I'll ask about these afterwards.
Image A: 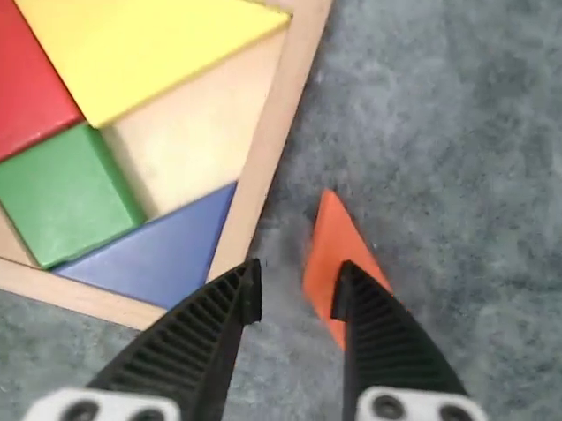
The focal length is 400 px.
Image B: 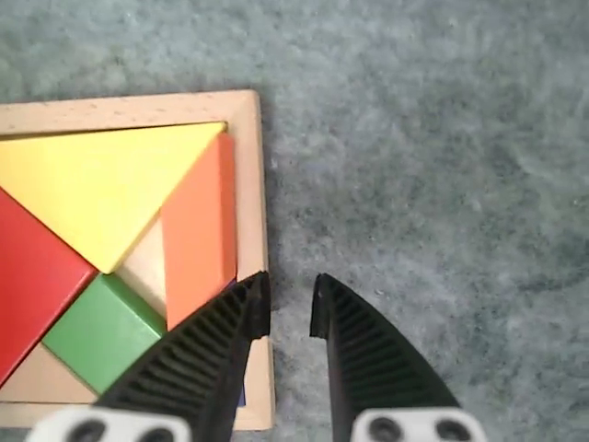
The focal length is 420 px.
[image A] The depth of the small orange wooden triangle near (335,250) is 13.3 centimetres.
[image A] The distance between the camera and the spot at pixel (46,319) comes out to 14.6 centimetres.
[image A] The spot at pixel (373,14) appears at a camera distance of 12.9 centimetres.
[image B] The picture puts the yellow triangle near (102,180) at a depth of 14.8 centimetres.
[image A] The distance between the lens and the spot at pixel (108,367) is 8.2 centimetres.
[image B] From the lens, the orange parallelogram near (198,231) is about 14.3 centimetres away.
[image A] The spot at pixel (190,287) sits 13.4 centimetres from the camera.
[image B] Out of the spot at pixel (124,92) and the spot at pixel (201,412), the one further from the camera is the spot at pixel (124,92).
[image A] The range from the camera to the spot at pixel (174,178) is 13.6 centimetres.
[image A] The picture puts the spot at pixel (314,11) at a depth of 12.1 centimetres.
